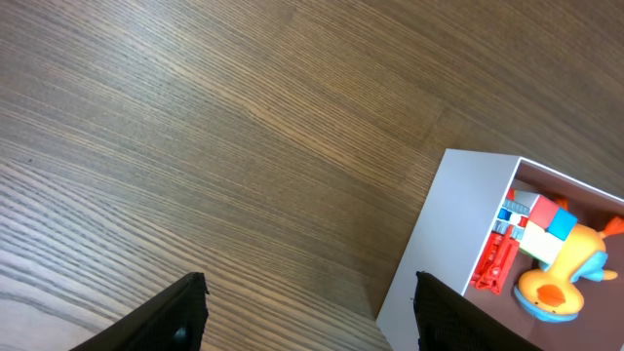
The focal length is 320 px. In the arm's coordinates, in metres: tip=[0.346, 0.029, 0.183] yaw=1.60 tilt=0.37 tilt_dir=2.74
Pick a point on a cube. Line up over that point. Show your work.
Cube: at (564, 220)
Where the gripper would land: (276, 187)
Gap right in the image ~ 0.253 m
Gap up in the image ~ -0.025 m
Image right, in the arm's axes = (cos(yaw), sin(yaw)) = (cos(1.60), sin(1.60)) = (-0.029, 1.000)
Image up, in the arm's axes = (-sin(yaw), cos(yaw)) = (-1.000, -0.029)
Move = gap right * image right + gap up * image up = 0.253 * (-0.029, 1.000) + (-0.025) * (-1.000, -0.029) = (0.018, 0.254) m
New position = tip + move = (0.346, 0.029) + (0.018, 0.254) = (0.364, 0.283) m
Length of the move = sqrt(0.018**2 + 0.254**2) = 0.255 m
Lined up before the move (within 0.02 m)? 0.255 >= 0.02, so no
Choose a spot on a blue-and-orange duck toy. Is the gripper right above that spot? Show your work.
Blue-and-orange duck toy: at (547, 292)
Where the gripper would land: (276, 187)
Gap right in the image ~ 0.262 m
Gap up in the image ~ -0.103 m
Image right, in the arm's axes = (cos(yaw), sin(yaw)) = (cos(1.60), sin(1.60)) = (-0.029, 1.000)
Image up, in the arm's axes = (-sin(yaw), cos(yaw)) = (-1.000, -0.029)
Move = gap right * image right + gap up * image up = 0.262 * (-0.029, 1.000) + (-0.103) * (-1.000, -0.029) = (0.095, 0.265) m
New position = tip + move = (0.346, 0.029) + (0.095, 0.265) = (0.441, 0.294) m
Length of the move = sqrt(0.095**2 + 0.265**2) = 0.282 m
Lined up (within 0.02 m)? 0.282 >= 0.02, so no
